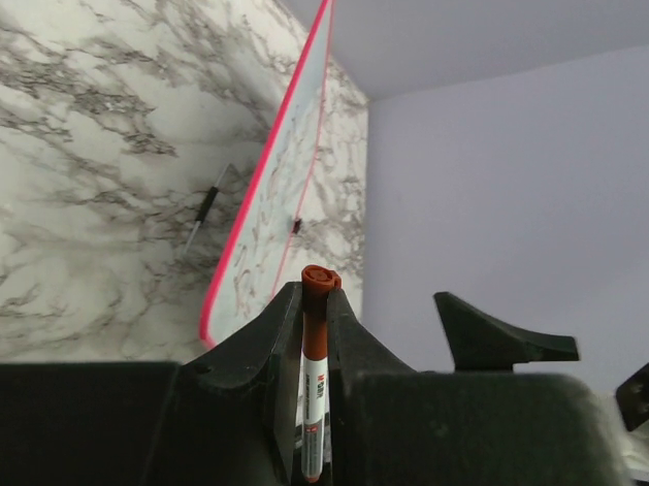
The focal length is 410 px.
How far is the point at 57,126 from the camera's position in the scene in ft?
1.185

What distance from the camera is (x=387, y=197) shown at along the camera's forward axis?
0.972 meters

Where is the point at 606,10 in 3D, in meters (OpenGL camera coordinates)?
(0.476, 0.392, -0.674)

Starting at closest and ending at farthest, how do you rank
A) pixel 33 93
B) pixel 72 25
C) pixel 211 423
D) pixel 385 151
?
pixel 211 423 < pixel 33 93 < pixel 72 25 < pixel 385 151

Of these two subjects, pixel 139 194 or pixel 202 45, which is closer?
pixel 139 194

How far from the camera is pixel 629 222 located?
723 millimetres

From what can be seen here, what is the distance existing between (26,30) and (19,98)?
2.35 inches

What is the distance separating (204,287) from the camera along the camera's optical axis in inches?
20.13

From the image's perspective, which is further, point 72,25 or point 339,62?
point 339,62

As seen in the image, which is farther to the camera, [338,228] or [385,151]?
[385,151]

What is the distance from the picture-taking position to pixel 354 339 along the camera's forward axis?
0.095 meters

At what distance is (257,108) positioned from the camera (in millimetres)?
616

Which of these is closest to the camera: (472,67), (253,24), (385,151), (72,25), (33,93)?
(33,93)

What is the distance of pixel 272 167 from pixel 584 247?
2.198ft

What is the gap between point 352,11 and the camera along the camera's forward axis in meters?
0.715

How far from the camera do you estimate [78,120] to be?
37.8 cm

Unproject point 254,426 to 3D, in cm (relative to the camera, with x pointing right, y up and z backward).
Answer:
(-1.1, -2.9, -6.4)

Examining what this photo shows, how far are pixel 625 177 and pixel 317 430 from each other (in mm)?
814

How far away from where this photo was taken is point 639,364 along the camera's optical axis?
0.683 meters

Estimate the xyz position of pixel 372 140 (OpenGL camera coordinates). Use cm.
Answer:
(12.2, 25.6, -101.3)

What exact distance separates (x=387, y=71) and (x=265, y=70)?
1.192 feet

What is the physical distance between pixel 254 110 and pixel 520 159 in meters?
0.565

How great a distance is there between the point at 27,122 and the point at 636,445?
52.3 centimetres
